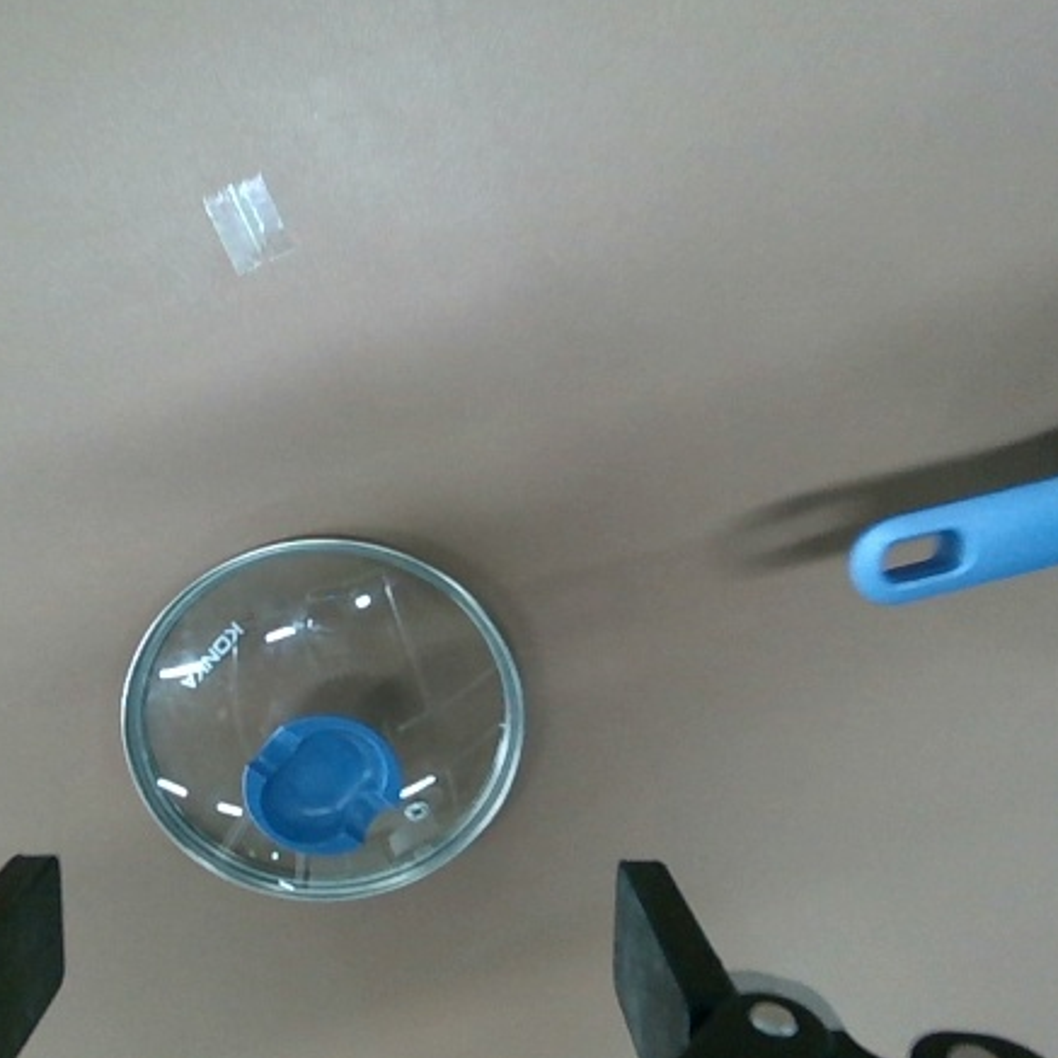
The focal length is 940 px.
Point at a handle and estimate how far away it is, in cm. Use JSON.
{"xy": [952, 548], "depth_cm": 31.1}
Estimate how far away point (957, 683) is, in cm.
41.7
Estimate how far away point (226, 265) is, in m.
0.36
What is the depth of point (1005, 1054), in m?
0.09
